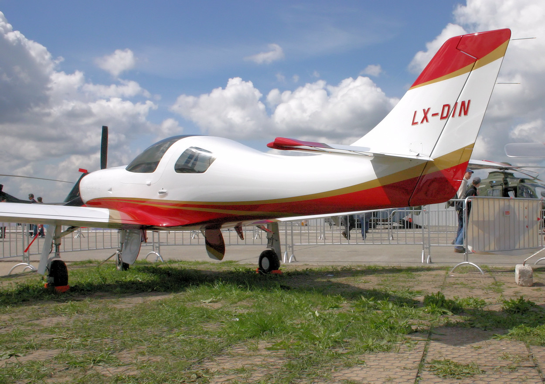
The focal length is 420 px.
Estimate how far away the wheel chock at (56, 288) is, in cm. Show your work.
Edge pixels: (43, 286), (69, 288)
True size ≈ 38.9 cm
Apparent size = √((69 − 43)² + (288 − 286)²) = 26 px
Depth = focal length × true size / apparent size = 420 × 38.9 / 26 = 628.4 cm
